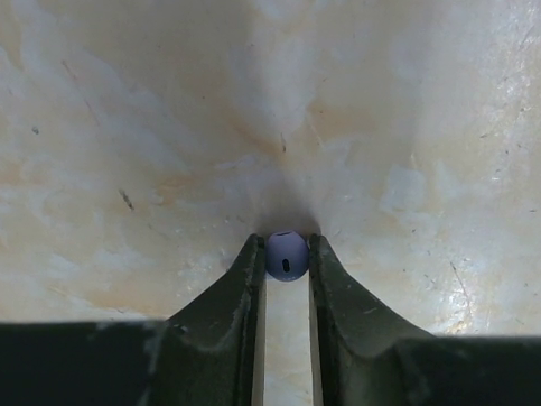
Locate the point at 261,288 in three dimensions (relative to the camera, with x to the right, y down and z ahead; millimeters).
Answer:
(-2, 19, 100)

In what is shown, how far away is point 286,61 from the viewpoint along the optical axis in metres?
0.116

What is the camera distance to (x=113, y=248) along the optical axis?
16.0 centimetres

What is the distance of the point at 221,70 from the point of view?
0.119 meters

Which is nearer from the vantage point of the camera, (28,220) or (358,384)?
(358,384)

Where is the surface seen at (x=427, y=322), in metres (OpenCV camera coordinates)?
(0.061, 0.046, 0.168)

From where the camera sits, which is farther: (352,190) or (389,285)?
(389,285)

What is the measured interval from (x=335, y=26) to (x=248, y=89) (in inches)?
1.14

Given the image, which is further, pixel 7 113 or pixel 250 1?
pixel 7 113

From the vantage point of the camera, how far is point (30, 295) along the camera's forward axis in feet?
0.588

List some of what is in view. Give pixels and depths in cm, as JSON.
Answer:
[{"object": "purple earbud", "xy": [286, 254], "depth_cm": 14.2}, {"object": "table", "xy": [528, 22], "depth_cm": 10.5}]

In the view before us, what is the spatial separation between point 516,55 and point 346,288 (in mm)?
75

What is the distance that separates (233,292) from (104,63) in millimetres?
73

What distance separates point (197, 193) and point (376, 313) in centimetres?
7.8

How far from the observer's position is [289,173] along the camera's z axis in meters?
0.136

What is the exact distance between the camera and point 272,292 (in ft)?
0.544

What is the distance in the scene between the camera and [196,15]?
0.112 m

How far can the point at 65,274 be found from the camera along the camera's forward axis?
0.170m
